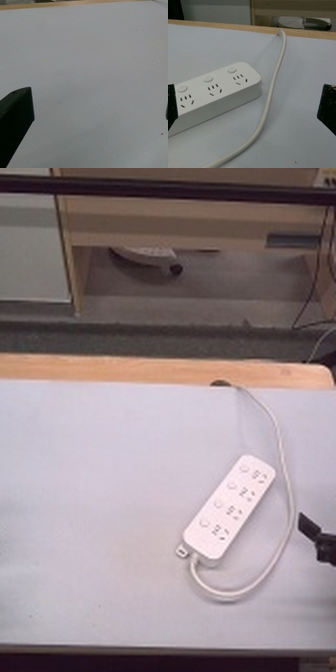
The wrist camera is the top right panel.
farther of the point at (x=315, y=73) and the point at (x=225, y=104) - the point at (x=315, y=73)
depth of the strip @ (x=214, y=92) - 21 cm
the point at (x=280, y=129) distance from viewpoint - 20 cm
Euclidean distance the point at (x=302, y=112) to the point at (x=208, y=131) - 13 cm
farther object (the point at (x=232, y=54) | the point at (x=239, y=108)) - the point at (x=232, y=54)
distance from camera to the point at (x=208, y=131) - 20 cm
